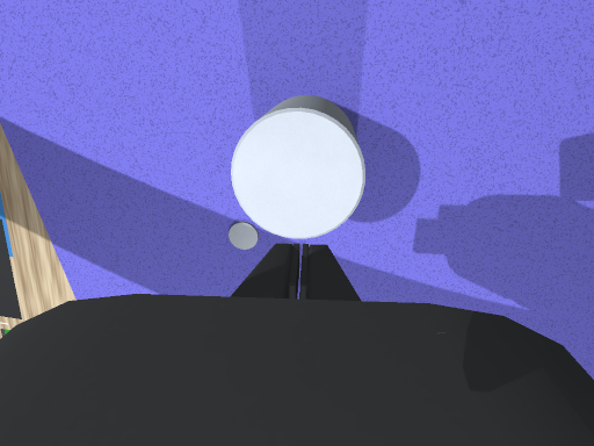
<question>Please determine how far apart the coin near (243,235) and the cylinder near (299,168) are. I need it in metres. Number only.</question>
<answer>0.107</answer>
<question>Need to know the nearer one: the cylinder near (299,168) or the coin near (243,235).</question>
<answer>cylinder</answer>
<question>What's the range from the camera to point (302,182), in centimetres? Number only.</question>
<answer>17.1</answer>
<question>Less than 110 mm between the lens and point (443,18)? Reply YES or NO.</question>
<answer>NO</answer>
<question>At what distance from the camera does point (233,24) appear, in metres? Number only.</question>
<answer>0.213</answer>
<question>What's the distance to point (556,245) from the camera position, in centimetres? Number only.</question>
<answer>24.9</answer>
